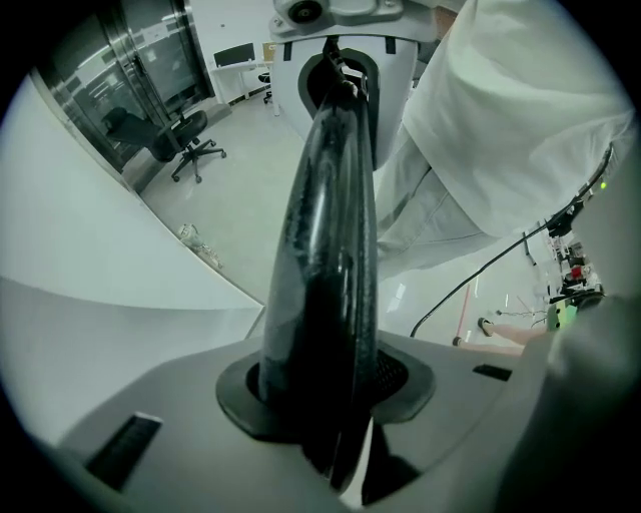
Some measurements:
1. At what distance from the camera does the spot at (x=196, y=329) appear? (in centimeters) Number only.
33.4
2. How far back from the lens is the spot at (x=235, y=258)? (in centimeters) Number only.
98.3
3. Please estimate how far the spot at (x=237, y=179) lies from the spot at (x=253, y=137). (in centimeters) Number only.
70.2
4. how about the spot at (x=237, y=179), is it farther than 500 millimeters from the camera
Yes.
